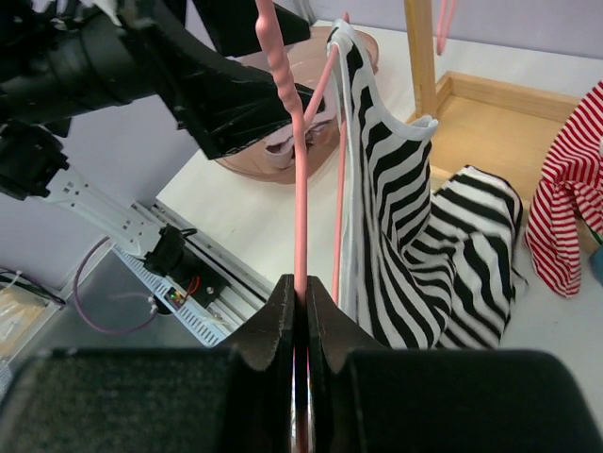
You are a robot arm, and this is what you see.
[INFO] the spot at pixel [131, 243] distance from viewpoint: 62 centimetres
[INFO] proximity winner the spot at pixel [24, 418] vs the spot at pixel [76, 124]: The spot at pixel [24, 418]
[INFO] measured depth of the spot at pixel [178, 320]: 73 centimetres
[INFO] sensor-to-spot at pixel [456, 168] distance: 68 centimetres
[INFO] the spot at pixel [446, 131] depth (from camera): 73 centimetres
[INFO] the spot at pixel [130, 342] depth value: 75 centimetres
